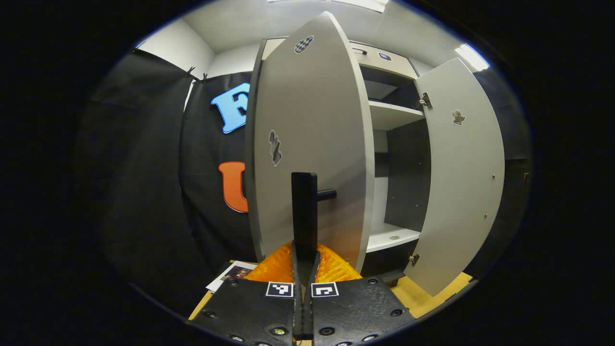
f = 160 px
Pixel (233, 106) or pixel (411, 272), which one's closer?
[1] pixel (411, 272)
[2] pixel (233, 106)
[1] pixel (411, 272)

How far does the camera sit from pixel (414, 228)?
[1] 0.239 meters
[2] 0.378 meters
[2] 0.378 meters

Guess how far pixel (311, 227) is from the lens.
[1] 0.112 meters
[2] 0.077 meters
[3] 0.036 meters
[4] 0.053 meters
[1] 0.112 meters

Quick check: how far is pixel (311, 227) from pixel (244, 263)?
[1] 1.327 meters
[2] 0.390 meters
[3] 0.720 meters
[4] 0.212 meters
[3] 0.720 meters

If I'm looking through this camera, how far away is pixel (349, 99)?
[1] 0.231 meters
[2] 0.117 meters
[3] 0.457 meters
[2] 0.117 meters

At what distance from the camera does pixel (240, 140) appear?
[1] 1.354 meters
[2] 0.708 meters
[3] 0.370 meters
[2] 0.708 meters

What's the camera's distance to pixel (244, 263)?
[1] 0.592 meters
[2] 0.905 meters
[3] 0.254 meters
[4] 0.388 meters
[1] 0.592 meters

